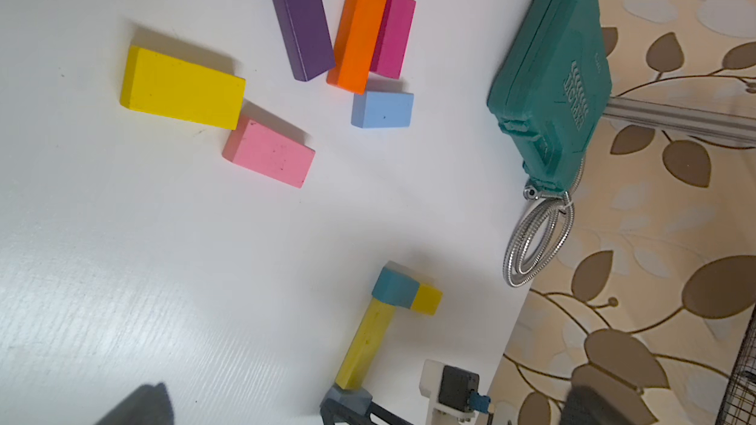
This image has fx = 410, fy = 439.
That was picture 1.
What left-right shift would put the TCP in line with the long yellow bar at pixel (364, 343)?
left by 2 mm

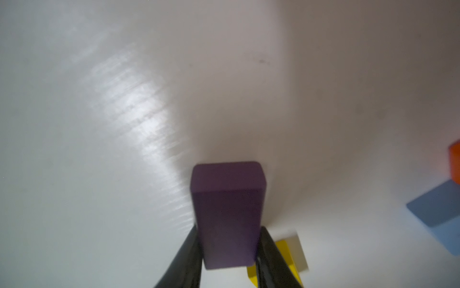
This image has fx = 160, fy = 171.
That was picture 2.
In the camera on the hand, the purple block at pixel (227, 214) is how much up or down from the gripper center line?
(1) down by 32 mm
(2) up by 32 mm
2

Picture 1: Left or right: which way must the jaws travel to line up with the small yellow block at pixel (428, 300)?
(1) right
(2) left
1

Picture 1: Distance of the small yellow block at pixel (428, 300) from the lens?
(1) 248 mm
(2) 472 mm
2

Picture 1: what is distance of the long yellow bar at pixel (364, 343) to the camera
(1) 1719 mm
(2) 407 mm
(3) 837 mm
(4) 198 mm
2

